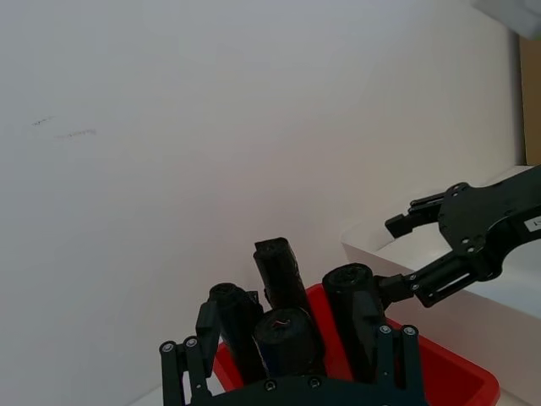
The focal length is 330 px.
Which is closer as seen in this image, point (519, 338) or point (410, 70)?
point (519, 338)

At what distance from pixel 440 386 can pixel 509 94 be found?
2.298 feet

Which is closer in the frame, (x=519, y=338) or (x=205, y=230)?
(x=519, y=338)

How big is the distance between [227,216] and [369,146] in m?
0.28

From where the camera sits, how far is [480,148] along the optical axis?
0.72 m

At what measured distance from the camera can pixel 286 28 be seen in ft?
1.57

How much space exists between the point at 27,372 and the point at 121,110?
323mm

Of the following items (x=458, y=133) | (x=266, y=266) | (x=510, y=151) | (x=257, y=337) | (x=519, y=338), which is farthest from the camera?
(x=510, y=151)

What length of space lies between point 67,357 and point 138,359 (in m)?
0.08

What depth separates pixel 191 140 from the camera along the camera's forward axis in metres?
0.44

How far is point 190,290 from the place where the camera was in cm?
46.1

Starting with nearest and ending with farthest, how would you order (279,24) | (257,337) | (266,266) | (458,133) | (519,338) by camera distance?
(257,337) → (519,338) → (266,266) → (279,24) → (458,133)

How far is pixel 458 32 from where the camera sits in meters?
0.64

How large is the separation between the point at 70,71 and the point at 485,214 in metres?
0.43

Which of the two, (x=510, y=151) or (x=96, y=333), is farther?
(x=510, y=151)

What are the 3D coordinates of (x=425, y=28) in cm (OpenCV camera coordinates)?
(27.9, -30.8, 59.9)

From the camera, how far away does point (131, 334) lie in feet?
1.41

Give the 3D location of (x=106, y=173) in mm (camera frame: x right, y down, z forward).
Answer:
(-199, -29, 398)

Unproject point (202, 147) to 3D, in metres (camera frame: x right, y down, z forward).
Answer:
(-0.093, -0.068, 0.448)

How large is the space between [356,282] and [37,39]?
0.41m

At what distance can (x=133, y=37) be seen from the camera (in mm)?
394

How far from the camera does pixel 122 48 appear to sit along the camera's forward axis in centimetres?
39.0

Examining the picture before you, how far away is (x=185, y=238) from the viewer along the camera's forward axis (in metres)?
0.45
